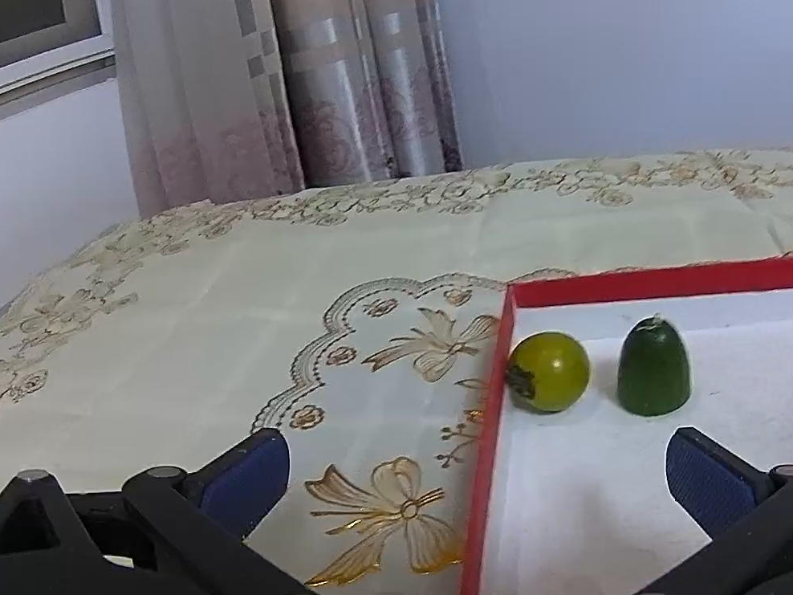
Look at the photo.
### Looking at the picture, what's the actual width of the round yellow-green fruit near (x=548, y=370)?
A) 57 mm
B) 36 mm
B

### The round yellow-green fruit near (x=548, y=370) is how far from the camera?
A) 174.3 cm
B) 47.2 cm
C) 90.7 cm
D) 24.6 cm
D

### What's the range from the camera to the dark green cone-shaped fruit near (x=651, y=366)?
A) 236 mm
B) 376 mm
A

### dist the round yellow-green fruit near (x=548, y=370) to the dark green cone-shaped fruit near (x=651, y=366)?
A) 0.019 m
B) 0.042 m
B

